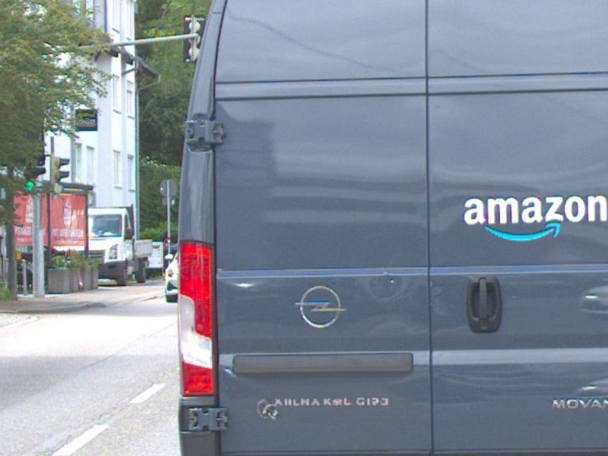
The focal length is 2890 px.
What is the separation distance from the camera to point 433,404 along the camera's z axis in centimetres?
1088

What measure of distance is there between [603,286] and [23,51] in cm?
4420

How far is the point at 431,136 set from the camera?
1095 centimetres

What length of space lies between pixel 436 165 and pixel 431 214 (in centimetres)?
19

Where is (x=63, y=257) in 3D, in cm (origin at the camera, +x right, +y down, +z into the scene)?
(-562, 69, 6782)

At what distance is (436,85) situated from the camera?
10934mm

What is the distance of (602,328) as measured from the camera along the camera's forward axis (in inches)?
426

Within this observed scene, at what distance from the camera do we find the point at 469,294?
10.9m

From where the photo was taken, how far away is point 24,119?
57.4 metres

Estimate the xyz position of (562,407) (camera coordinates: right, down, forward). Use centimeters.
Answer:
(97, 67, 1084)

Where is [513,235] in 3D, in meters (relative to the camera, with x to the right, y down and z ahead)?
(0.79, 0.03, 10.88)

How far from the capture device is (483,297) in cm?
1088

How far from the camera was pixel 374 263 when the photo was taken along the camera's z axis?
11.0 meters

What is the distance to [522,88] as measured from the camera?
430 inches
